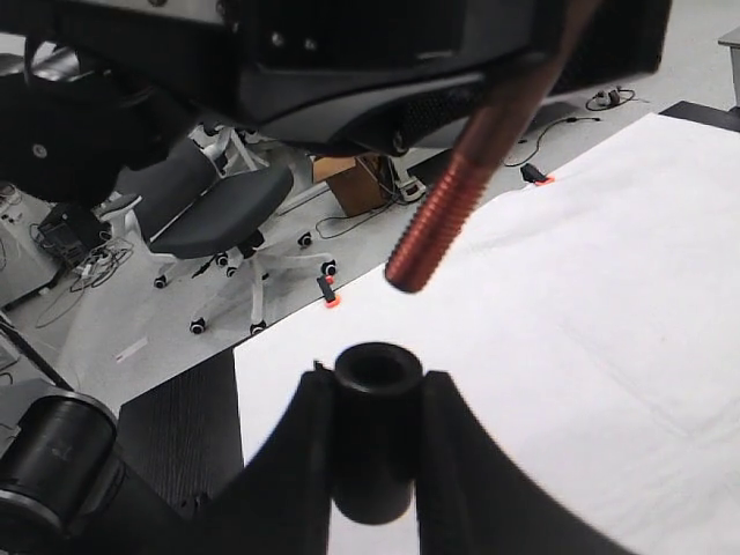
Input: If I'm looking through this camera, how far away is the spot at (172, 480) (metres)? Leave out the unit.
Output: 0.550
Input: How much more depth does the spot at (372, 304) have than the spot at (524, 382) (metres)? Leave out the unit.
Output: 0.183
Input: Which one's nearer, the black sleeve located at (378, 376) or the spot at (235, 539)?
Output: spot at (235, 539)
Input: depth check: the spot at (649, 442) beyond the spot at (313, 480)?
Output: Yep.
